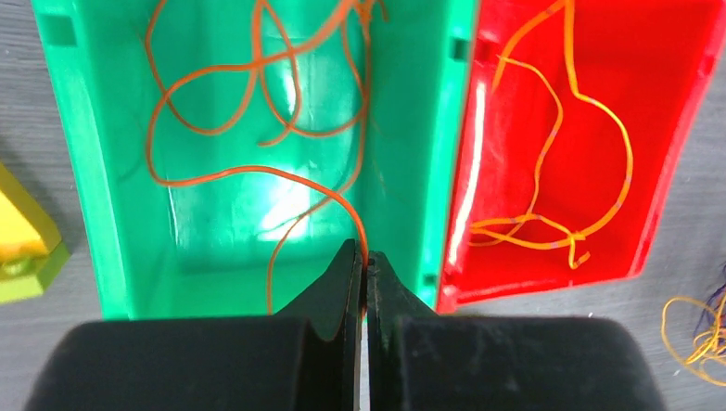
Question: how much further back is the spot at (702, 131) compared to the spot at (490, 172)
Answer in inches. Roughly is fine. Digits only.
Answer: 2

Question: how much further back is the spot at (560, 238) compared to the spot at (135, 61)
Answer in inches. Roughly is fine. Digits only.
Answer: 3

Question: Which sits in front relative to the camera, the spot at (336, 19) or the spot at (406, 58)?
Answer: spot at (406, 58)

